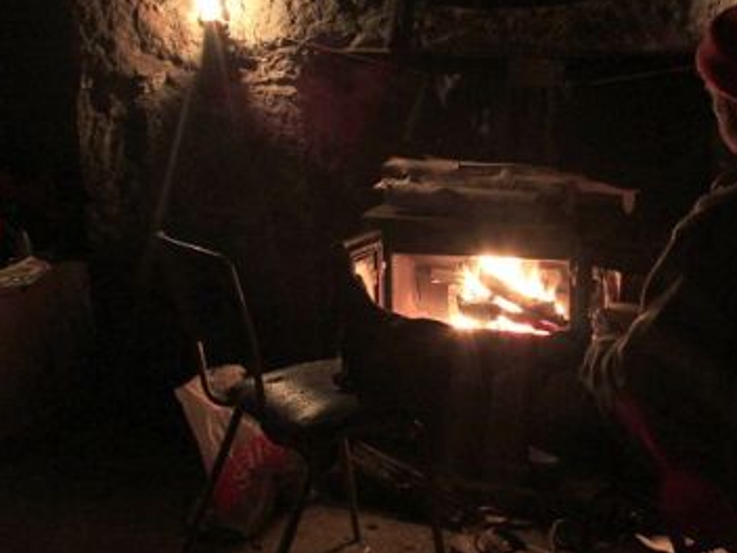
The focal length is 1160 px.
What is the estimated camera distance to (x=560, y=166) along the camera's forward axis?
4865 millimetres

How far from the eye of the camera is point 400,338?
374 cm

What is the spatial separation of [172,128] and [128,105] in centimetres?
26

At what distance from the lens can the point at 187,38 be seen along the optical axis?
17.9 ft

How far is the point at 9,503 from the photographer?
4.91m

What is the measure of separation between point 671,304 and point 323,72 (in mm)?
2733

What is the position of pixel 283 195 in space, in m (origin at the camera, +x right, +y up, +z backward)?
(-0.40, 0.38, -5.48)

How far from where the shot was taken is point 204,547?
448 centimetres

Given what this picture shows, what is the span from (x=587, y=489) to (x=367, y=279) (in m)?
1.20

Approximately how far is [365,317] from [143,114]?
237 centimetres

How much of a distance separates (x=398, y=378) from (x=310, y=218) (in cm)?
180

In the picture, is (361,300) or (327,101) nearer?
(361,300)

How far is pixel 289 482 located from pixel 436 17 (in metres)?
2.05

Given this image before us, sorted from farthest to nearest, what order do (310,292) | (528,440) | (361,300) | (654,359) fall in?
(310,292) → (528,440) → (361,300) → (654,359)

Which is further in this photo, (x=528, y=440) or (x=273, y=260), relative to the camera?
(x=273, y=260)

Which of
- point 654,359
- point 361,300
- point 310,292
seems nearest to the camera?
point 654,359

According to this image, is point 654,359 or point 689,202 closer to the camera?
point 654,359

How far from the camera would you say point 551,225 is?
14.1 ft

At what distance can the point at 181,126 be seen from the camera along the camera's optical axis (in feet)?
18.2

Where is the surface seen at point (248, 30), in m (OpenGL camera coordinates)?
(-0.56, 1.14, -5.34)

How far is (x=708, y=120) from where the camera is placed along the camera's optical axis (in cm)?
461

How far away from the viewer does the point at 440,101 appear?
502 centimetres

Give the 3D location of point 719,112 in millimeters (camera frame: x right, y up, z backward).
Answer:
(969, 455, -3158)
